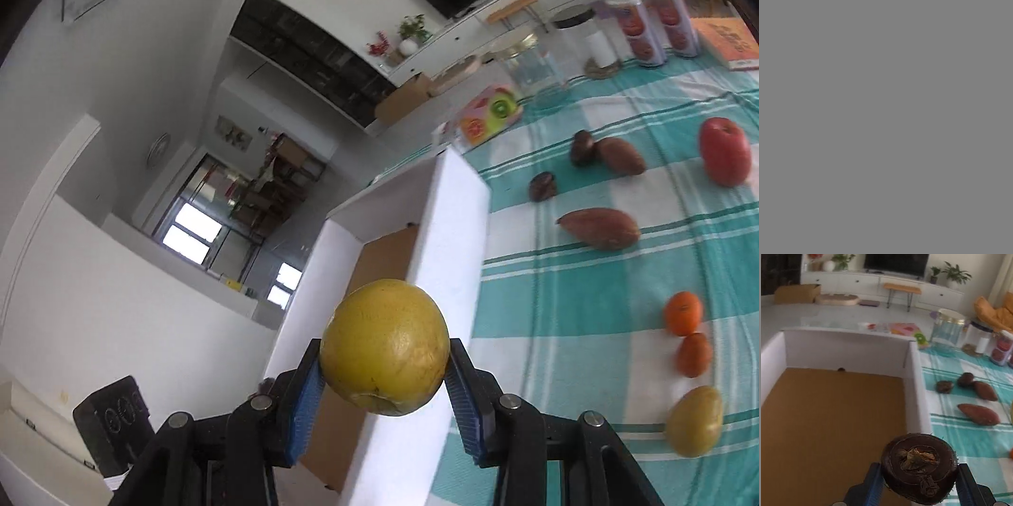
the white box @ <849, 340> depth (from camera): 0.4m
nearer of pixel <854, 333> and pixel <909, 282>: Pixel <854, 333>
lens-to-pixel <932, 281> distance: 2.6m
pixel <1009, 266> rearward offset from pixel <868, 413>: 1.8m
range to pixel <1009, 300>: 2.1m
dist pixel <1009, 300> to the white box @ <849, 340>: 2.6m
